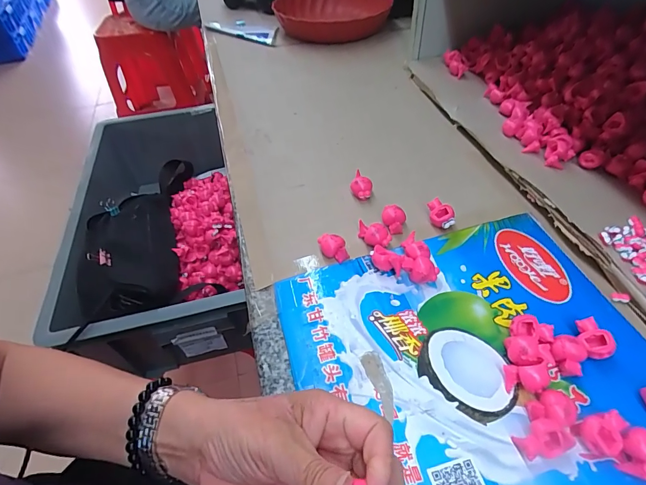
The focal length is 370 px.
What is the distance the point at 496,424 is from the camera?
0.923 ft

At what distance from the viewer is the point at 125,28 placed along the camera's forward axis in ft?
4.712

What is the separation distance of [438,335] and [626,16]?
0.542 meters

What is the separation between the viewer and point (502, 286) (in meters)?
0.360

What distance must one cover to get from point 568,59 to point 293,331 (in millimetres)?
512

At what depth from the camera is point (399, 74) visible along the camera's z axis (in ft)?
2.098

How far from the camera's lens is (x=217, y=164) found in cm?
82.6

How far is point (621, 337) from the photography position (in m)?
0.317

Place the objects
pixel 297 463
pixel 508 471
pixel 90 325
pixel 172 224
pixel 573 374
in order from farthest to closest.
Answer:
pixel 172 224 > pixel 90 325 > pixel 573 374 > pixel 508 471 > pixel 297 463

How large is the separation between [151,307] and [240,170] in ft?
0.692

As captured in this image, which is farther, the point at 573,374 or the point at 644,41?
the point at 644,41

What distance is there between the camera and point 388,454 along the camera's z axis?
8.07 inches

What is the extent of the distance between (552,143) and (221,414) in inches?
18.14

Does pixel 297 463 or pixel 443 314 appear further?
pixel 443 314

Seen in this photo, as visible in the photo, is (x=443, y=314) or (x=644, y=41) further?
(x=644, y=41)

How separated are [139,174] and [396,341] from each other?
719 mm

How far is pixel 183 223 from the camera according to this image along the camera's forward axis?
0.595m

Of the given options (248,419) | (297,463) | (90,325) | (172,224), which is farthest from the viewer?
(172,224)

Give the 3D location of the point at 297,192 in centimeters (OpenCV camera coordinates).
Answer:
(-3.2, -6.3, 47.2)

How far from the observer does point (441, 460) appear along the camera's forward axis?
26.8 centimetres

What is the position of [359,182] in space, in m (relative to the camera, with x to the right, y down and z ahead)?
(0.042, -0.070, 0.435)

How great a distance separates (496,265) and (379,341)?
15.1cm

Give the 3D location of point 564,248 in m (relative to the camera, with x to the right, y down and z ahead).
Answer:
(0.251, 0.007, 0.384)
